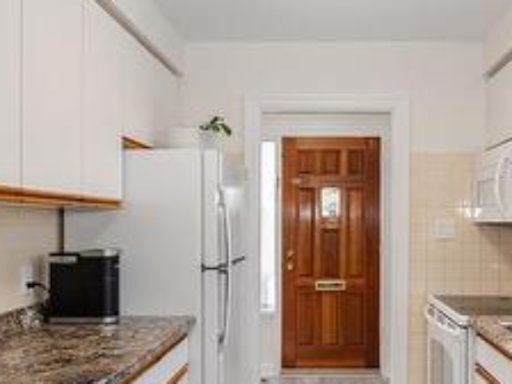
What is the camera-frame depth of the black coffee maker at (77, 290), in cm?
235.0
